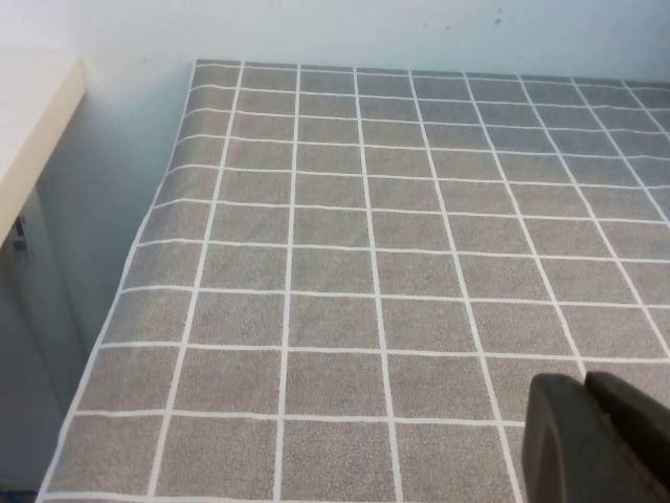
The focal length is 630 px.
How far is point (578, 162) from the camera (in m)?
0.48
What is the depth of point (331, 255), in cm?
38.4
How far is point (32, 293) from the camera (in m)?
0.66
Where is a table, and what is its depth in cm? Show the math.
Pixel: (366, 241)
Opposite edges: (120, 280), (663, 280)
Size in pixels = 663 − 120 = 543 px
Physical size ≈ 31.7 cm
Depth = focal length × physical size / size in pixels = 630 × 31.7 / 543 = 36.8 cm
